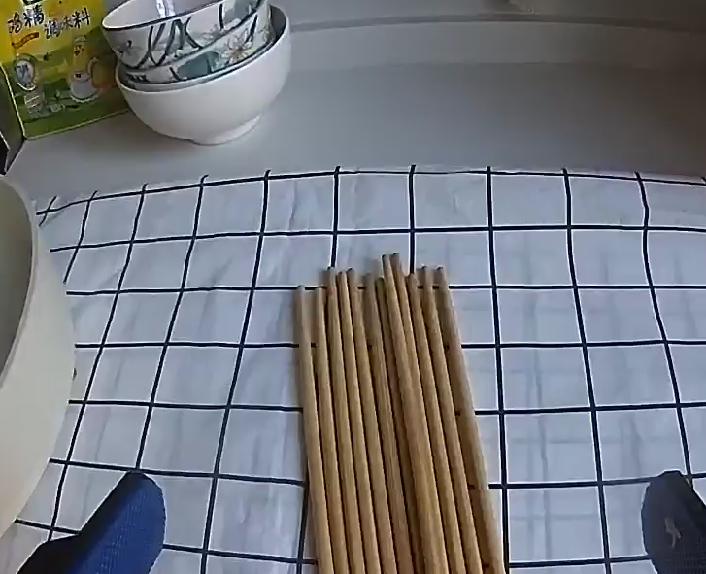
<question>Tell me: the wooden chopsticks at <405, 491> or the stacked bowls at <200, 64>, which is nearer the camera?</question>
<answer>The wooden chopsticks.</answer>
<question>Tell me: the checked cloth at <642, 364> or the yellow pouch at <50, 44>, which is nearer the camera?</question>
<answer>The checked cloth.</answer>
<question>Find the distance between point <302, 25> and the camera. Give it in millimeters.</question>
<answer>Roughly 482 millimeters from the viewpoint.</answer>
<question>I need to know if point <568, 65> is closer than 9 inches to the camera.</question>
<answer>nope</answer>
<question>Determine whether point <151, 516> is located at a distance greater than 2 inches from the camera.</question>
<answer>yep</answer>
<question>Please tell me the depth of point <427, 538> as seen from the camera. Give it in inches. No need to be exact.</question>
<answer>Looks like 10 inches.</answer>
